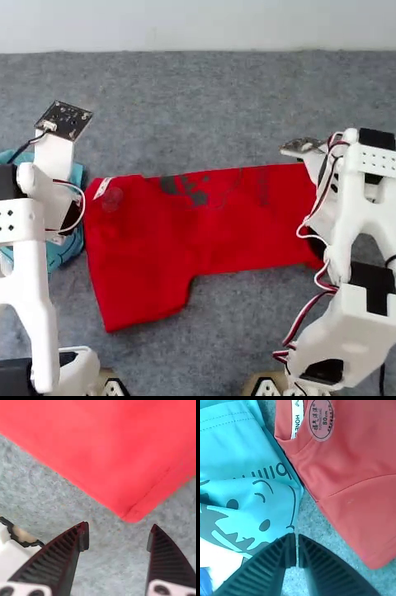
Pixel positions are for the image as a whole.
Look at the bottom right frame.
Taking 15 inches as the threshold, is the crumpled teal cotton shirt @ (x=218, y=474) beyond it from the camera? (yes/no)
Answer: No
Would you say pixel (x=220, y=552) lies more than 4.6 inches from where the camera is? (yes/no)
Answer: Yes
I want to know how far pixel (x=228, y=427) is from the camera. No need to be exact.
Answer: 7 inches
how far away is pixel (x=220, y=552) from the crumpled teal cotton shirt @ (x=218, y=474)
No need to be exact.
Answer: 4 inches
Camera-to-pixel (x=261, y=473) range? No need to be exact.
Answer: 8 inches
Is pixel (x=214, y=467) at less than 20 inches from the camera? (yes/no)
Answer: Yes
